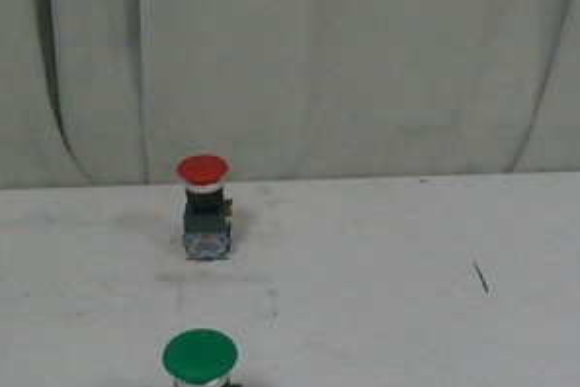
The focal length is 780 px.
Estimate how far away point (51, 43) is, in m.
0.623
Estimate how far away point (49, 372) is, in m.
0.500
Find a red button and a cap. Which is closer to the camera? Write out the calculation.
Red button: at (206, 169), depth ~ 57.3 cm
Cap: at (202, 356), depth ~ 38.8 cm
Compare the depths: 38.8 < 57.3
Closer: cap
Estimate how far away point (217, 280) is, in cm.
57.8
